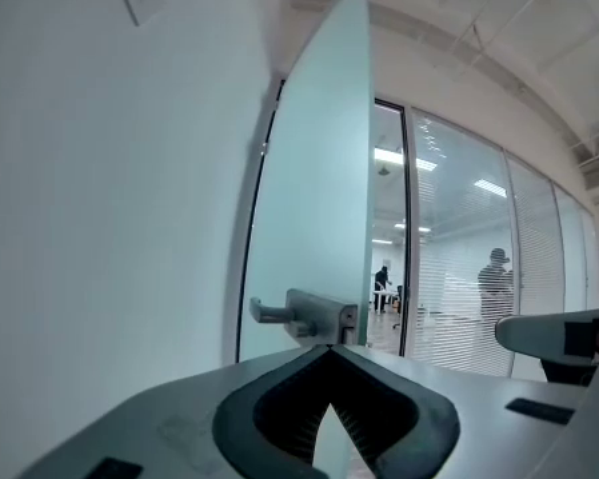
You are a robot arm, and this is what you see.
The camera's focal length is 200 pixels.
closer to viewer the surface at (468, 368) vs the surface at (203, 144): surface at (203, 144)
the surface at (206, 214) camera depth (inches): 26
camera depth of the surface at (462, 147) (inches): 46
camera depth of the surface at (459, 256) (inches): 40
